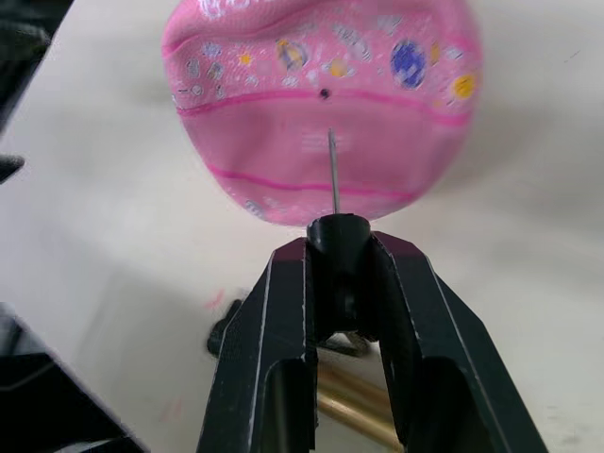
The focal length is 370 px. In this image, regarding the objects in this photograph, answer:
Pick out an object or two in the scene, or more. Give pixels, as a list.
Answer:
- needle (333, 170)

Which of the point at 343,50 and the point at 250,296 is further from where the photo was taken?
the point at 343,50

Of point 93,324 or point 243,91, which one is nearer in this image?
point 243,91

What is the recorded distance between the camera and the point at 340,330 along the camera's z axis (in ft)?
0.272

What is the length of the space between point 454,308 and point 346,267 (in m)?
0.026

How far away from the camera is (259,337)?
63mm

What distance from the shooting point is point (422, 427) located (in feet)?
0.212

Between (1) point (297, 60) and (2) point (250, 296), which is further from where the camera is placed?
(1) point (297, 60)

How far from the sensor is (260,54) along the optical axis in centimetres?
20.1

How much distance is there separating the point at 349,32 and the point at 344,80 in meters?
0.024

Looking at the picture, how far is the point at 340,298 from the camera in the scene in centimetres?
8.3

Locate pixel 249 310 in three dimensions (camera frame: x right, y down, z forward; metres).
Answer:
(-0.010, 0.016, 0.068)

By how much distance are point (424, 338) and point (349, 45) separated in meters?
0.172

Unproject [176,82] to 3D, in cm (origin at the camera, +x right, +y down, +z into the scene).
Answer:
(-7.0, -7.9, 20.6)

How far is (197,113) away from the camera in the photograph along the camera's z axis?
0.214m

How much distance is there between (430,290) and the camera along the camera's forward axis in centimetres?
6.8

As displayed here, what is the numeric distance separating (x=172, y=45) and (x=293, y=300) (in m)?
0.183

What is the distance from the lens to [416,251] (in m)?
0.079
